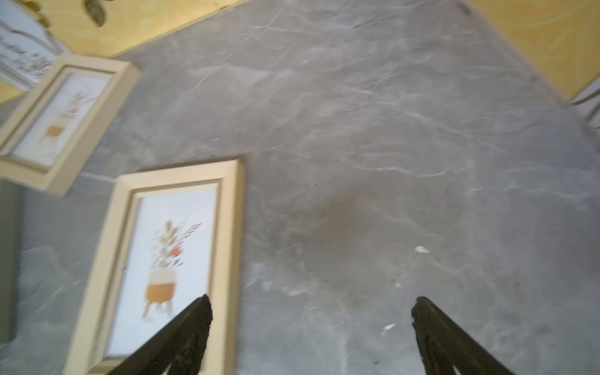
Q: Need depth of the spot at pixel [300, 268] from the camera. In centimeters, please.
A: 20.2cm
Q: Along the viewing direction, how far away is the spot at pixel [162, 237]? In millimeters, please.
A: 231mm
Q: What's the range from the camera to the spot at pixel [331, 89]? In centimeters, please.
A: 26.9cm
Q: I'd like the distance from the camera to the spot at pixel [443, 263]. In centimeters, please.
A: 18.8cm
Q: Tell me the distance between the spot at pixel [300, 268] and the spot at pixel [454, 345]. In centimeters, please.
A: 14.5cm
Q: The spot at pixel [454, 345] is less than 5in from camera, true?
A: yes
